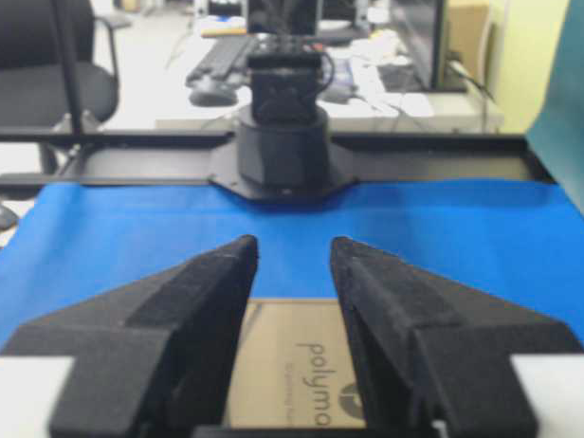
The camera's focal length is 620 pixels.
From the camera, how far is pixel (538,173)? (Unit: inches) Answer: Somewhere near 22.4in.
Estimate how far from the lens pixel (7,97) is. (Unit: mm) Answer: Roughly 1392mm from the viewpoint.
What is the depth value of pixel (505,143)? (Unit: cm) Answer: Pixel (505,143) sits about 61.2cm away.
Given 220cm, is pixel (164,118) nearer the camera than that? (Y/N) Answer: Y
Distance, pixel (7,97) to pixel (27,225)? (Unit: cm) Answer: Roughly 107.0cm in a straight line.
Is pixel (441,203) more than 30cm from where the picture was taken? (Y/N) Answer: Y
